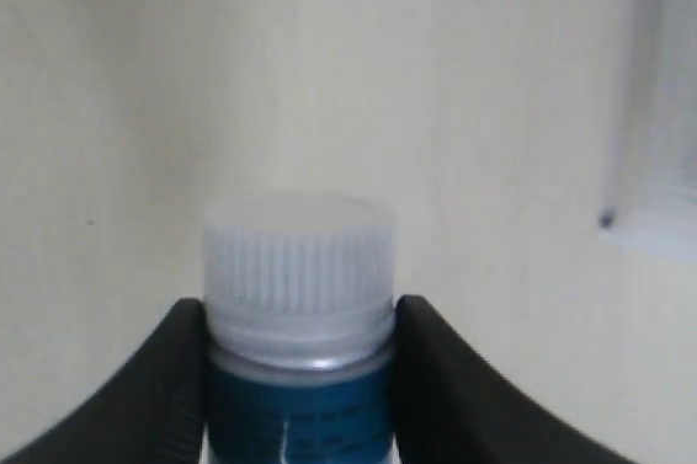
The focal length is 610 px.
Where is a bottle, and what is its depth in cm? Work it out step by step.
Location: (298, 261)
Endpoints: (212, 346), (390, 346)
Size in the image = 390 − 212 = 178 px
True size ≈ 3.1 cm
Depth = focal length × true size / size in the image = 610 × 3.1 / 178 = 10.6 cm
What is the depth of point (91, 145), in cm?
13.6
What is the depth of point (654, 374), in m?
0.290
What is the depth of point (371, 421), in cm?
10.5
